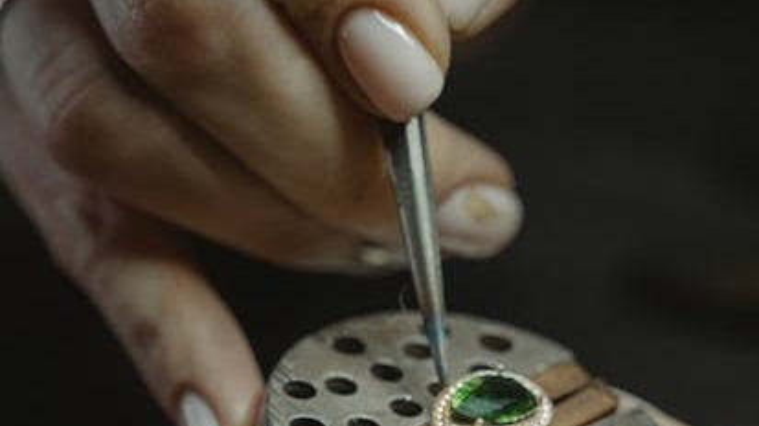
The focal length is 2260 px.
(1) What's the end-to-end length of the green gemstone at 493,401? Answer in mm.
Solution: Roughly 11 millimeters
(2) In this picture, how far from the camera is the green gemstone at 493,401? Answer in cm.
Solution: Roughly 27.9 centimeters
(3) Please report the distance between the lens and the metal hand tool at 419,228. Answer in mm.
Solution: Roughly 302 millimeters
